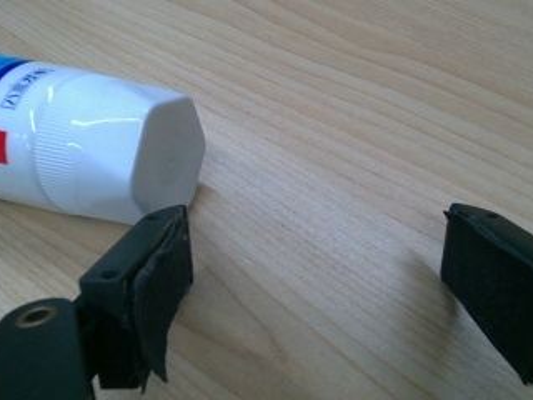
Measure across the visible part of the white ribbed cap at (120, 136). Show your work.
True size: about 3.4 cm
Opposite edges: (103, 217), (132, 83)
Size in the image = sqrt((132 - 103)^2 + (217 - 83)^2) = 137 px
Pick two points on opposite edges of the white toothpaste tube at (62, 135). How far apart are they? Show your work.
True size: about 3.6 cm
Opposite edges: (49, 209), (75, 69)
Size in the image = sqrt((75 - 49)^2 + (209 - 69)^2) = 142 px
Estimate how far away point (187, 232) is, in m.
0.086
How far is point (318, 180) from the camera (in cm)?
12.2
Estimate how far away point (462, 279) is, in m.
0.083
